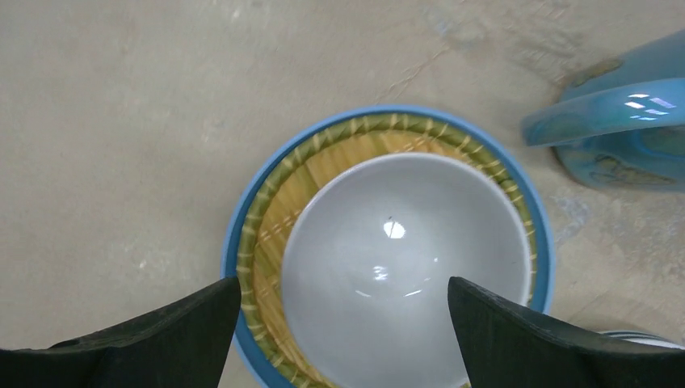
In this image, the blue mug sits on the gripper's right.
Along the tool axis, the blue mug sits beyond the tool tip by 1.7 in.
